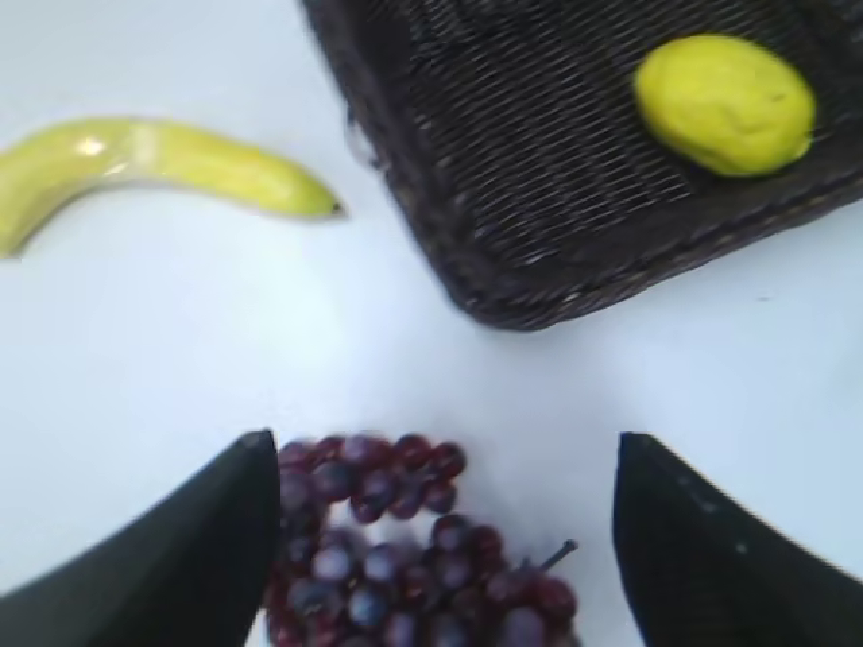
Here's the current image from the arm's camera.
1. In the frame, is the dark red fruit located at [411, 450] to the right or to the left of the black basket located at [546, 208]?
left
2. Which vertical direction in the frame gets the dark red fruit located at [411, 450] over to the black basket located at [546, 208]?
up
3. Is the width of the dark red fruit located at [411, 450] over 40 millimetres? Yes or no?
no
